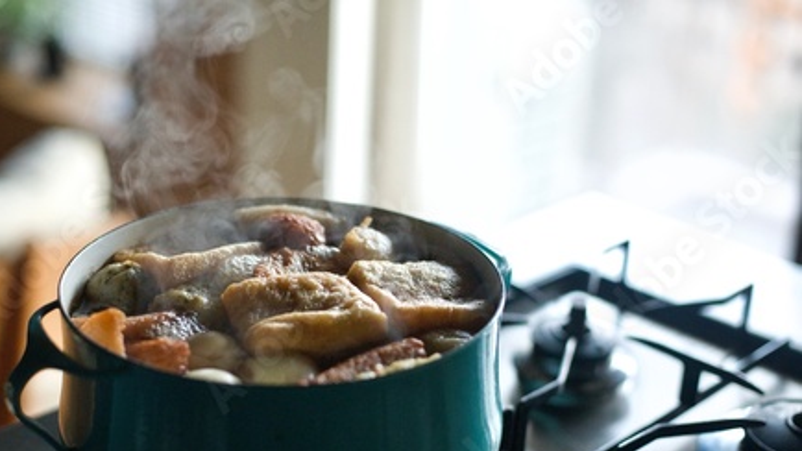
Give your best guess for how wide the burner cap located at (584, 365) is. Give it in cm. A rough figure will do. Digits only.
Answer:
7
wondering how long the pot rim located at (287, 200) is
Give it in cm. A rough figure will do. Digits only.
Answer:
25
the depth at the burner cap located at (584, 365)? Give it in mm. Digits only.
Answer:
1150
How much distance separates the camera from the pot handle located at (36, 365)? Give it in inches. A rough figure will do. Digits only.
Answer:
35
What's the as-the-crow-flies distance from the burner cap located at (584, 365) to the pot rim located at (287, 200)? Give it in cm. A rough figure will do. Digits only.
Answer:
25
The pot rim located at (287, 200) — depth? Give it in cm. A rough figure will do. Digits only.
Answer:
103
